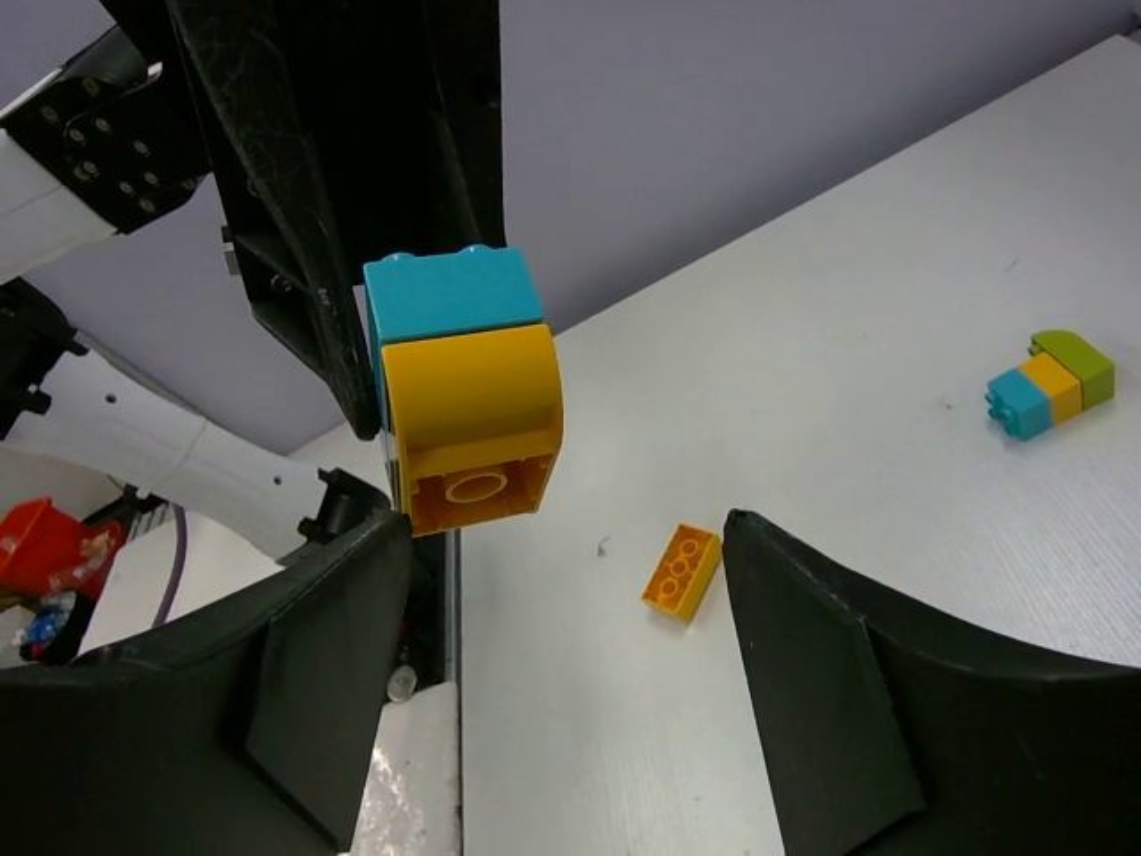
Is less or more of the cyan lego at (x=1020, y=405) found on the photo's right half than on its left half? more
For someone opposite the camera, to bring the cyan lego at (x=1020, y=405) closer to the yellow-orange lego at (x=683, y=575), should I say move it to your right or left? right
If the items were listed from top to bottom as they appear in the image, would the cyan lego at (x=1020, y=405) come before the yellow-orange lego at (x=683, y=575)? yes
